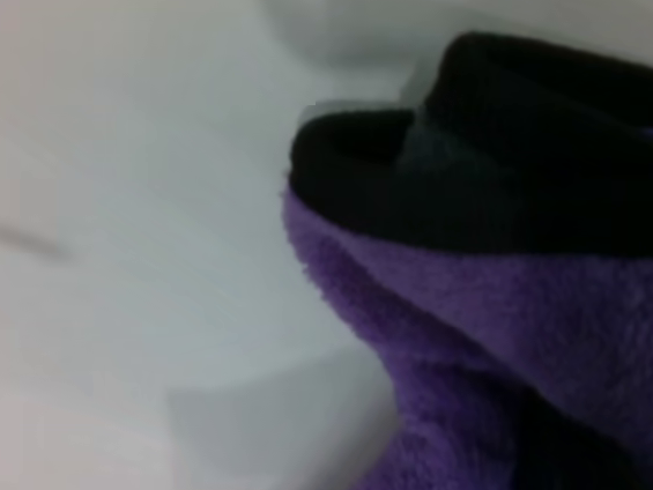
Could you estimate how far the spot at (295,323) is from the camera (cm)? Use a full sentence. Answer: Looking through the camera, the spot at (295,323) is about 13.2 centimetres away.
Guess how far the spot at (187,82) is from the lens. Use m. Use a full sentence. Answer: In camera coordinates, the spot at (187,82) has a depth of 0.119 metres.
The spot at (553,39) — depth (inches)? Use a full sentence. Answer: Seen from the camera, the spot at (553,39) lies at a depth of 4.8 inches.
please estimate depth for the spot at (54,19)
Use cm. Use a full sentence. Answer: The camera sees the spot at (54,19) at a depth of 11.6 centimetres.
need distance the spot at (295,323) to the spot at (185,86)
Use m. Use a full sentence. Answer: The 3D distance between the spot at (295,323) and the spot at (185,86) comes to 0.047 metres.
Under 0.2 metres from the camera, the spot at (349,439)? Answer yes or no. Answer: yes
